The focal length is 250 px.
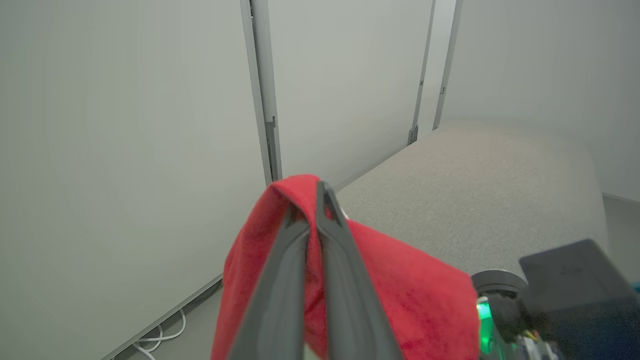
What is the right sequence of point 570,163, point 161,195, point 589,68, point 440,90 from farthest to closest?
1. point 440,90
2. point 589,68
3. point 570,163
4. point 161,195

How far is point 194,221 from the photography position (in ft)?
2.07

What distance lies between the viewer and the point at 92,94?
40.8 centimetres

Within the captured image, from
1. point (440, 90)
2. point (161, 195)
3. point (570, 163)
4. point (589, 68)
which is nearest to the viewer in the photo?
point (161, 195)

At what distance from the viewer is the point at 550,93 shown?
978 millimetres

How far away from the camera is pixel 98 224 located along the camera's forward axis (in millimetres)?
467

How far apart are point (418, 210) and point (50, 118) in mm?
694

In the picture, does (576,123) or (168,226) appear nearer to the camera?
(168,226)

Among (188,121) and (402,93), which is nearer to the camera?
(188,121)

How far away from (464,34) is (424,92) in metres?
0.34

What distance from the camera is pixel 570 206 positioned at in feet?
1.67

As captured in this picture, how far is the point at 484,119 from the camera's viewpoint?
1.11 metres

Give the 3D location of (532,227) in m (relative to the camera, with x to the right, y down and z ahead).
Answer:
(0.411, 0.107, 0.458)

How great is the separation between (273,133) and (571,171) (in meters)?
0.86

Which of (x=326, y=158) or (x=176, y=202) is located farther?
(x=326, y=158)

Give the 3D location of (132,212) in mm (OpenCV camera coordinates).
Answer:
(-400, 86, 511)

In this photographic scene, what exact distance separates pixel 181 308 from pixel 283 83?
750 millimetres

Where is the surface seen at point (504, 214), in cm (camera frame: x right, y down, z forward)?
(38.0, 8.6, 49.4)

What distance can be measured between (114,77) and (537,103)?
1.45 meters

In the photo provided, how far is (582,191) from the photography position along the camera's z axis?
0.56m

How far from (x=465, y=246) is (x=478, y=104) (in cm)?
104.8

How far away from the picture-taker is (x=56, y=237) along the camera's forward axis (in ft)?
1.38

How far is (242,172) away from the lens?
0.70 metres
